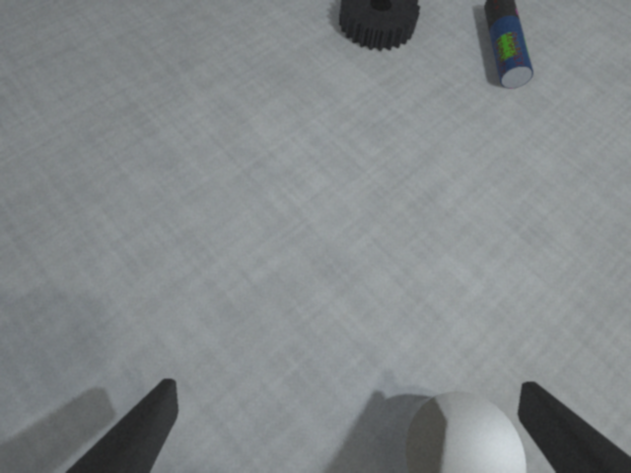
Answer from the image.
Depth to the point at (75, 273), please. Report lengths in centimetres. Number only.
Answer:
20.2
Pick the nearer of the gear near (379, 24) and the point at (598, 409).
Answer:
point at (598, 409)
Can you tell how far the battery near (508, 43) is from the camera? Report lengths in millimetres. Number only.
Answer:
259
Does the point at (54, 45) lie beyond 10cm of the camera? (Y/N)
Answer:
Y
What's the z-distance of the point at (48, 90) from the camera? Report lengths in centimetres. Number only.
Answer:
24.6
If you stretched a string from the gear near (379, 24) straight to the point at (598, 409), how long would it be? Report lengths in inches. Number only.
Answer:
9.1
